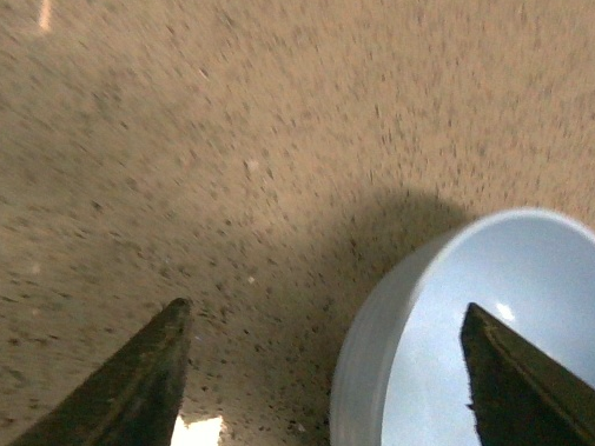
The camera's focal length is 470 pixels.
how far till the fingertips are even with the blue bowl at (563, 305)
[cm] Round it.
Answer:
7
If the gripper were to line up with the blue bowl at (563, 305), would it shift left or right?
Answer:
right
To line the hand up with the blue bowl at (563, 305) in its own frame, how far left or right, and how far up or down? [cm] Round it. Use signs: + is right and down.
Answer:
10, 5
